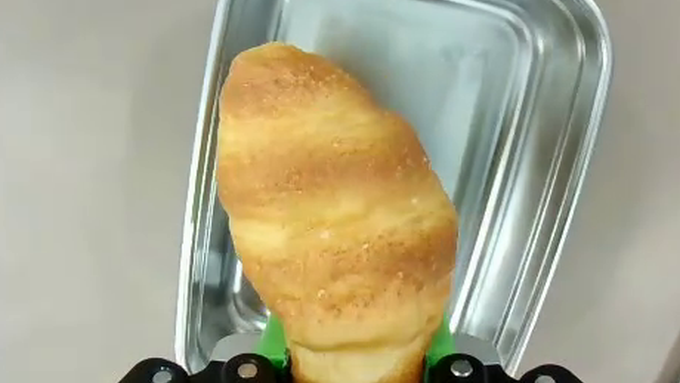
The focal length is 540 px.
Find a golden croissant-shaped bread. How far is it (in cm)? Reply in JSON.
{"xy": [342, 215], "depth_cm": 10.4}
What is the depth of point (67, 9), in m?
0.21
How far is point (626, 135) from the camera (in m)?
0.22
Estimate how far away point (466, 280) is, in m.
0.23
